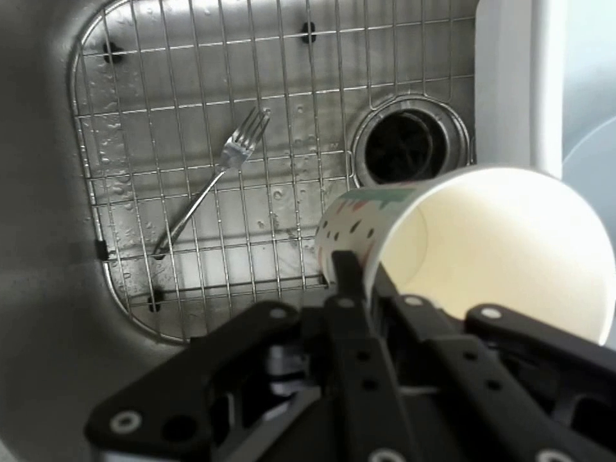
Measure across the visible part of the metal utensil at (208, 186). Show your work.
Actual size ≈ 18.9 cm
Endpoints: (155, 258), (264, 113)
Size in pixels = sqrt((264 - 155)^2 + (258 - 113)^2) = 181 px
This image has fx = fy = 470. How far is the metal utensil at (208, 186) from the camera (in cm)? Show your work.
Depth = focal length * actual size / size in pixels = 470 * 18.9 / 181 = 49.1 cm
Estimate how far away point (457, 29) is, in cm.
45.9
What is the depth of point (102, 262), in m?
0.494
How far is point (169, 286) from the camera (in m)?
0.514
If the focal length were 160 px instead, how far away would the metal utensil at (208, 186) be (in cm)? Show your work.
Depth = focal length * actual size / size in pixels = 160 * 18.9 / 181 = 16.7 cm
